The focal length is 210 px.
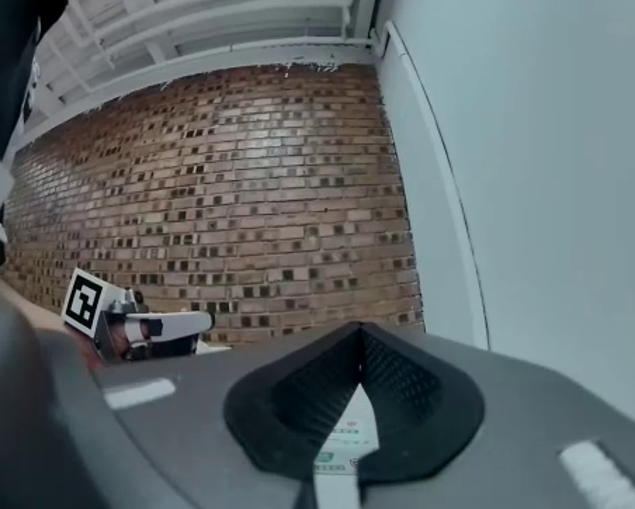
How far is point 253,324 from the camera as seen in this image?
915mm

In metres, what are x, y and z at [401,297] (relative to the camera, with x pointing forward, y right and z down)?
(0.891, 0.360, 0.198)

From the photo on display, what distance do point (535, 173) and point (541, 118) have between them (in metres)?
0.11

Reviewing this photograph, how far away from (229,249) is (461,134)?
1.00 meters

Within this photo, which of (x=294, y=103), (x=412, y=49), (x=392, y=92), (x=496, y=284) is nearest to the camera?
(x=496, y=284)

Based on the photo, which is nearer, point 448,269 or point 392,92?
point 448,269

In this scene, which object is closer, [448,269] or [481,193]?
[481,193]

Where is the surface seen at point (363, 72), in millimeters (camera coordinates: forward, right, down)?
(1073, 253, -1200)

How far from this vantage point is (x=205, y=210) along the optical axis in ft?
3.24

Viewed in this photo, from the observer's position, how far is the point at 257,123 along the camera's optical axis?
3.414 feet

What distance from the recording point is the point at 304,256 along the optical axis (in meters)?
0.94

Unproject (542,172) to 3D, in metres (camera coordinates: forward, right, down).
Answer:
(0.231, 0.403, -0.135)

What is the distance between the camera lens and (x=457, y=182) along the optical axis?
0.52 m

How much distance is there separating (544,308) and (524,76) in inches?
18.56

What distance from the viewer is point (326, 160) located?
0.99 metres

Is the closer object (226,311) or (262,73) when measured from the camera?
(226,311)

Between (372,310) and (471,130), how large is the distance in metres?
0.77

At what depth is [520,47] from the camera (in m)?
0.17

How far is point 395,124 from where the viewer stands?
922 millimetres

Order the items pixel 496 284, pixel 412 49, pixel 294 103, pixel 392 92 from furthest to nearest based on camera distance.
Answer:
pixel 294 103, pixel 392 92, pixel 412 49, pixel 496 284

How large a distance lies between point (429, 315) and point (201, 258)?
103.1 centimetres

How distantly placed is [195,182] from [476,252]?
124.0cm

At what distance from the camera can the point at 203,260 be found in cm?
95.9
